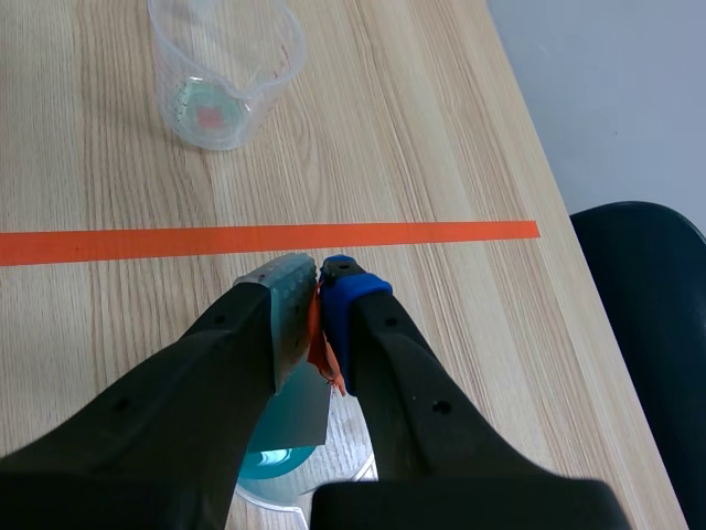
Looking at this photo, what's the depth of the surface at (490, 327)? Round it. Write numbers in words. Thirty-eight centimetres.
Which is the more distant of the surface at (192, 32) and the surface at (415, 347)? The surface at (192, 32).
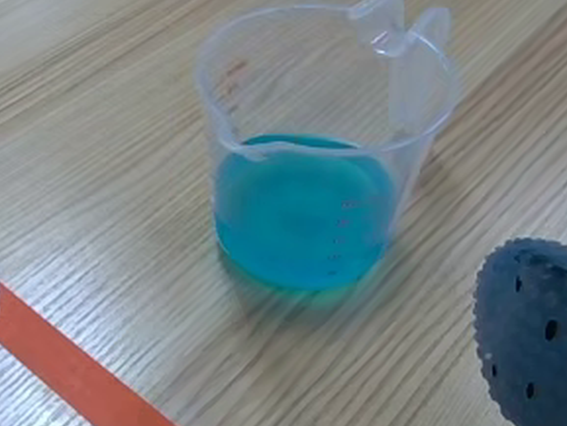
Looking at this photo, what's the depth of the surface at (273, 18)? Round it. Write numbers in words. Thirty-one centimetres.
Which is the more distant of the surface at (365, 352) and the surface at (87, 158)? The surface at (87, 158).
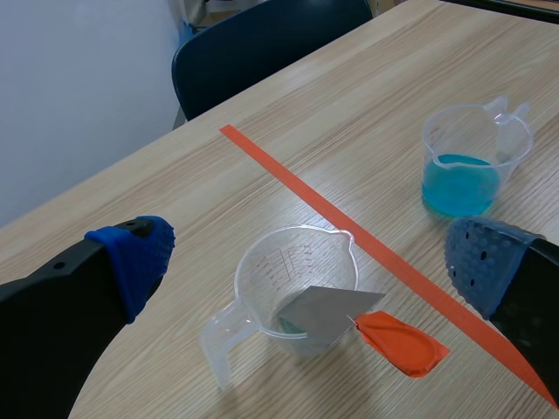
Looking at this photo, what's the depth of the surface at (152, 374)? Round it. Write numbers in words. Thirty-one centimetres.
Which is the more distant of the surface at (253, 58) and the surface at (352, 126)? The surface at (253, 58).
